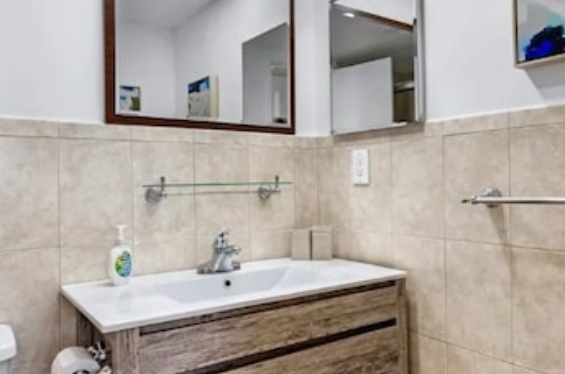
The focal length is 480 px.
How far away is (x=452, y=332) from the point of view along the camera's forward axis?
1533mm

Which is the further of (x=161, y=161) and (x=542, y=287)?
(x=161, y=161)

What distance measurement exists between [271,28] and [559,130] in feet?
3.89

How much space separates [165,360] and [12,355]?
383mm

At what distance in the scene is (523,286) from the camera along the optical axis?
135 centimetres

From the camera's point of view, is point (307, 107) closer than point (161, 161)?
No

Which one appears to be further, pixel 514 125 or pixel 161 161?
pixel 161 161

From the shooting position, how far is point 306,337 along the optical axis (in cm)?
137

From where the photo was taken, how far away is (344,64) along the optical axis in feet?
6.31

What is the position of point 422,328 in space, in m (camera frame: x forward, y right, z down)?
(1.63, 0.48, 0.48)

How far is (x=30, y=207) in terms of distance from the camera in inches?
56.6

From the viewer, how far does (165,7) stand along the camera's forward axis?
169cm

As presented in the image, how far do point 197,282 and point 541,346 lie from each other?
1.04m

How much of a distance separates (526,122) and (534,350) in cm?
64

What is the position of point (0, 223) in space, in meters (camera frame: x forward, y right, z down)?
(1.39, -0.82, 0.11)

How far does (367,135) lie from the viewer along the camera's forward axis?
6.06ft

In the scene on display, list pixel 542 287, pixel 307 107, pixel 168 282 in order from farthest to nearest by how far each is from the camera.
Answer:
1. pixel 307 107
2. pixel 168 282
3. pixel 542 287

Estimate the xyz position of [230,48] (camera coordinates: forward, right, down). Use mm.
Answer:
(1844, -200, -541)

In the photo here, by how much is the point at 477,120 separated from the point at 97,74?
48.6 inches

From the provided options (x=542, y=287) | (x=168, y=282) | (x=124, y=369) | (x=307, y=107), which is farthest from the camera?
(x=307, y=107)

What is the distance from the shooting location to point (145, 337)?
1.12 metres

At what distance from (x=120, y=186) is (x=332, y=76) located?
3.16 ft

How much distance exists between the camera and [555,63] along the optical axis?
4.16ft
